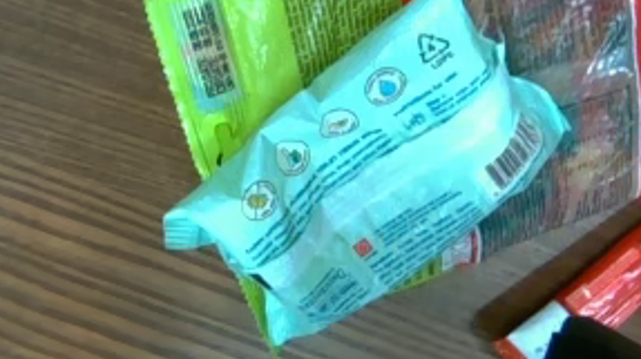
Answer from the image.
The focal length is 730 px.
The surface at <418, 212> is how far from the camera? -> About 247 mm
So how far away from us is the surface at <541, 266> in this picture? -> About 324 mm
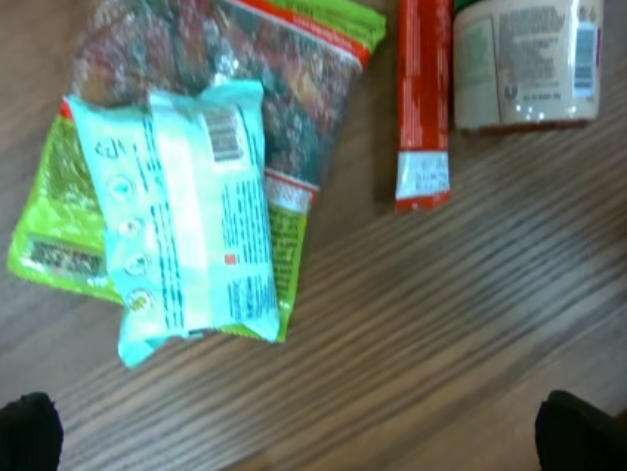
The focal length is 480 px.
The surface at <27, 453> is how far from the camera? -> About 82 mm
So how far away from us is the surface at <195, 304> in this picture? -> About 221 mm
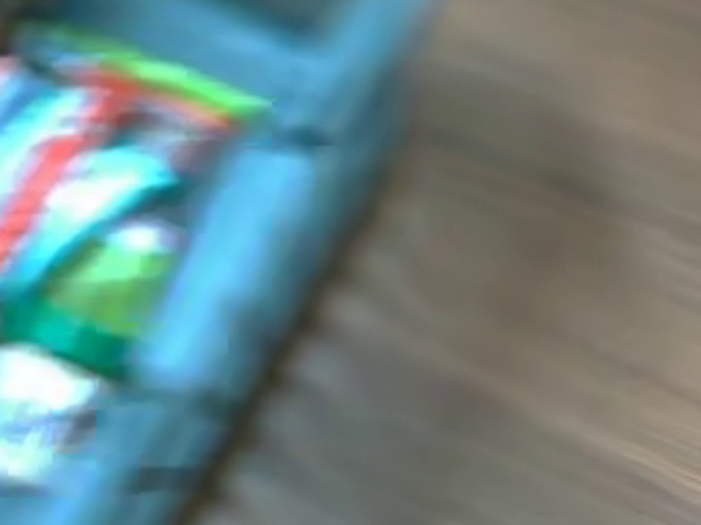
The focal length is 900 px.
The surface at <553, 83> is how far from the camera? -> About 570 mm
So how far away from us is the surface at <567, 232> in this picture? -> About 541 mm
